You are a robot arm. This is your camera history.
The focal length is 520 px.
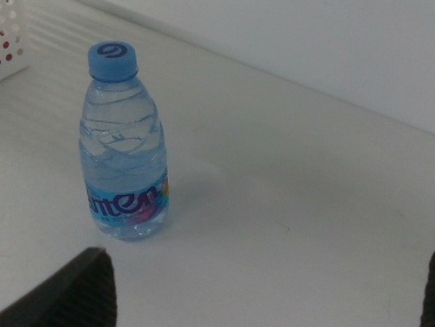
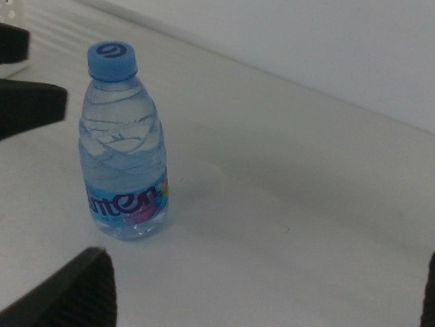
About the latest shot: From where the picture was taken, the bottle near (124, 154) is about 380 millimeters away.
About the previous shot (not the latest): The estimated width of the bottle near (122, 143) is 62 millimeters.
